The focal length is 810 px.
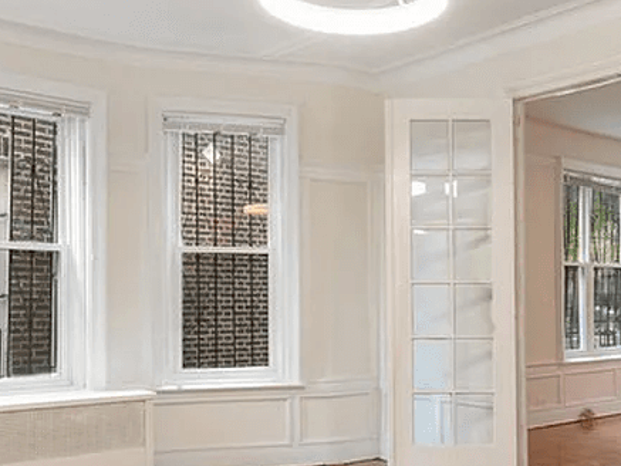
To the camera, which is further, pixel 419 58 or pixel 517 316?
pixel 419 58

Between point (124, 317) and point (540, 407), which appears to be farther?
point (540, 407)

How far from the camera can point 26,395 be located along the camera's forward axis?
193 inches

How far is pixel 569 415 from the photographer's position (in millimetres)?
7325

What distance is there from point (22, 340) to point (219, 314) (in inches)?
48.3

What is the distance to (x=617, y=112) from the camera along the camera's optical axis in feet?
22.9

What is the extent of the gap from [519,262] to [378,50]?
5.70ft

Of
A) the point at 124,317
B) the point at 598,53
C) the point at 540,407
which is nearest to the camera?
the point at 598,53

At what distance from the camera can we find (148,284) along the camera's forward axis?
5.41 m

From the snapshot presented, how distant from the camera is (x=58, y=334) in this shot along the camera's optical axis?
17.2ft

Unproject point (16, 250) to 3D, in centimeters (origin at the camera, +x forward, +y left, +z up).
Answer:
(517, 174, -14)

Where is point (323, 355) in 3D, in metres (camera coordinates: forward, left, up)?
(5.61, -0.10, -0.87)

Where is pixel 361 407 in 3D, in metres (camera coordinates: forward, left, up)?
(5.69, -0.38, -1.26)

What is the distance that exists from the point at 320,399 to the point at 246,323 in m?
0.74

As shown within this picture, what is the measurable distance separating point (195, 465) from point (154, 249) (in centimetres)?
144

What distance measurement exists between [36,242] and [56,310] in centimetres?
43

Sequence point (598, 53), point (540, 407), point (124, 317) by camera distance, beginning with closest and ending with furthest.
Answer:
point (598, 53) < point (124, 317) < point (540, 407)

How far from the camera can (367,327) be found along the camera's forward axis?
226 inches

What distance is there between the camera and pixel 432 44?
525cm

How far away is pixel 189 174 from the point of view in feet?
18.6

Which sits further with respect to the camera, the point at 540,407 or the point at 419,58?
the point at 540,407

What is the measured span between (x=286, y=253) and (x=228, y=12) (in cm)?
163

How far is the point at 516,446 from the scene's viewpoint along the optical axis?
4.56m
